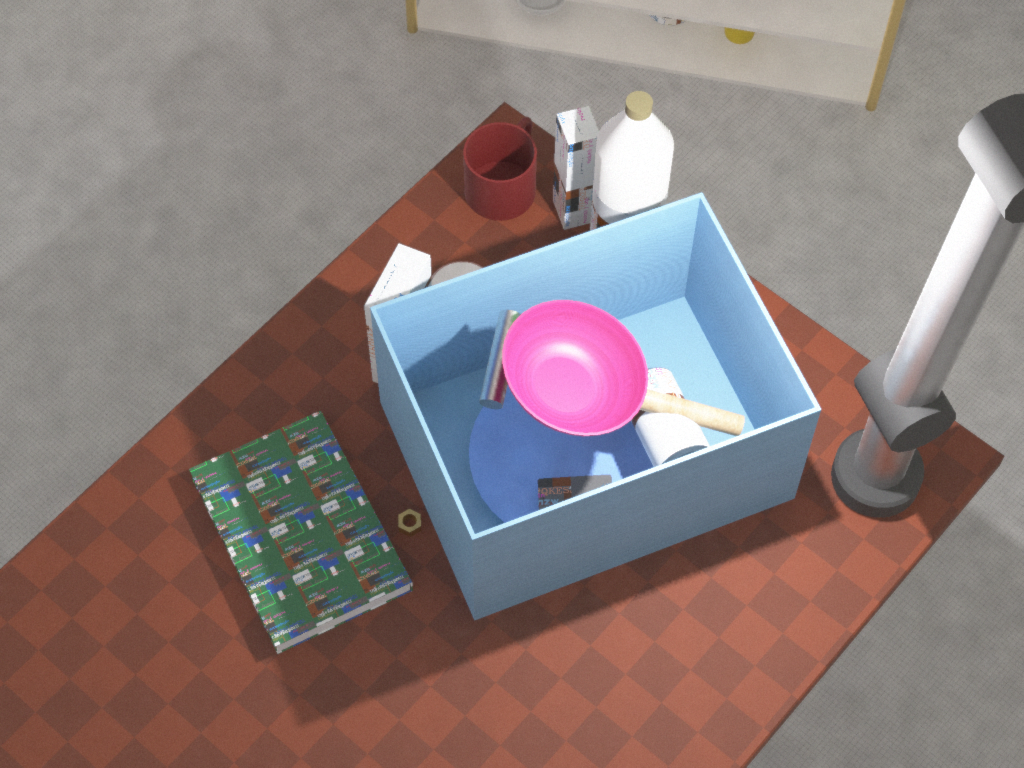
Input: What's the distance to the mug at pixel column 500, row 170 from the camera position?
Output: 2.55 m.
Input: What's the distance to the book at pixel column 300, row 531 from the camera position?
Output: 2.28 m.
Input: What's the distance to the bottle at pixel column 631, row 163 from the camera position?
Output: 2.26 m.
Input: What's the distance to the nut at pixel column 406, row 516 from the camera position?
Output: 2.31 m.
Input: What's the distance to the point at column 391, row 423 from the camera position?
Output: 2.36 m.
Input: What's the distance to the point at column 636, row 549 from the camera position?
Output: 2.27 m.
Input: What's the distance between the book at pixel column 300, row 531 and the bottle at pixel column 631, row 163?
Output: 0.56 m.
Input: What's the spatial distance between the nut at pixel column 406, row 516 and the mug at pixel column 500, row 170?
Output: 0.50 m.
